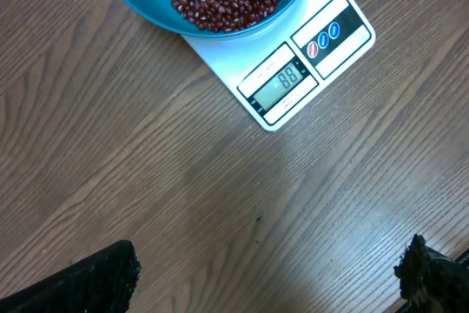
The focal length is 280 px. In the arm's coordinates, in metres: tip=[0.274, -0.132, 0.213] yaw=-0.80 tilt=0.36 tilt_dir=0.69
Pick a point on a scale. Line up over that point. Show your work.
Scale: at (277, 63)
Going straight down, the gripper lands at: (267, 167)
Error right in the image ≈ 0.008 m
Error up in the image ≈ 0.109 m
Image right, in the arm's axes = (cos(yaw), sin(yaw)) = (cos(-0.80), sin(-0.80)) = (0.697, -0.717)
Image up, in the arm's axes = (-sin(yaw), cos(yaw)) = (0.717, 0.697)
Move = error right × image right + error up × image up = 0.008 × (0.697, -0.717) + 0.109 × (0.717, 0.697) = (0.084, 0.070) m
New position = tip + move = (0.274, -0.132) + (0.084, 0.070) = (0.358, -0.062) m
Distance to move = √(0.084² + 0.070²) = 0.109 m
Lined up before moving (within 0.02 m)? 0.109 ≥ 0.02, so no
